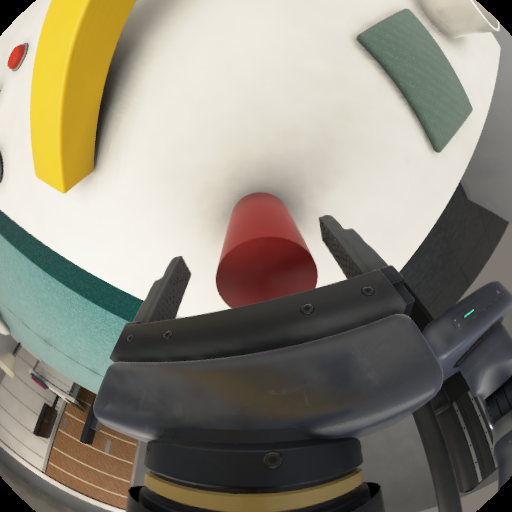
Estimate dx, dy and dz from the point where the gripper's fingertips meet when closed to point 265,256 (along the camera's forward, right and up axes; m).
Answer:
(-0.048, 0.009, -0.007)

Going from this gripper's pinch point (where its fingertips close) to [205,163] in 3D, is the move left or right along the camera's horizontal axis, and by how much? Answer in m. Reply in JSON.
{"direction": "left", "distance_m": 0.043}

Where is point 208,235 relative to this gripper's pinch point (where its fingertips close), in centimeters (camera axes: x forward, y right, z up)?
(5.4, -4.6, 1.5)

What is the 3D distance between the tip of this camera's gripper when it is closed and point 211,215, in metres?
0.068

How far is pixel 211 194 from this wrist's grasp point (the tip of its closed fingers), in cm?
7.2

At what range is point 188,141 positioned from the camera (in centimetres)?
15.9

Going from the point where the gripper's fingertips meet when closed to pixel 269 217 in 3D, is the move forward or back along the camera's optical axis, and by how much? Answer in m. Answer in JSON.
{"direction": "back", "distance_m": 0.030}

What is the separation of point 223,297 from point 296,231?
61 millimetres

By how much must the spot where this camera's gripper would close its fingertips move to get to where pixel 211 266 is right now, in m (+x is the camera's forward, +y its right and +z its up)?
(0.074, -0.047, -0.019)

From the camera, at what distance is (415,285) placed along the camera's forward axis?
1313 mm

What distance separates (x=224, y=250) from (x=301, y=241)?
4.4 cm

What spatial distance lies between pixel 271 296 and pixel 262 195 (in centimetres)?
9.5

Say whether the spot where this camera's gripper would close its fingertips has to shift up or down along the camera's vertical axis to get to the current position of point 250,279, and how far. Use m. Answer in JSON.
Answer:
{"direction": "down", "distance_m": 0.020}

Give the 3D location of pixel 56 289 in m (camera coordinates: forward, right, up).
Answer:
(0.462, -0.700, -0.118)

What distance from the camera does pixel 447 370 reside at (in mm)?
249

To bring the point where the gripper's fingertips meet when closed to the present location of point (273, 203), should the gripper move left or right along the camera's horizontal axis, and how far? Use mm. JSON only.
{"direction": "right", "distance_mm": 18}

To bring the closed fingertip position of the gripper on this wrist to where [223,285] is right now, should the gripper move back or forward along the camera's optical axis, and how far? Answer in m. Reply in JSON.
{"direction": "back", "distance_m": 0.039}

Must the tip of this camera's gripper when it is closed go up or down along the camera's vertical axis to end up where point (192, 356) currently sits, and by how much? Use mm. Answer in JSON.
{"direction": "down", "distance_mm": 38}

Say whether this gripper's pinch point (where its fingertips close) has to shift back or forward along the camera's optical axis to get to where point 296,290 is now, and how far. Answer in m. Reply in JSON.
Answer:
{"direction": "back", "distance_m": 0.036}

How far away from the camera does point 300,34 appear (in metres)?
0.103
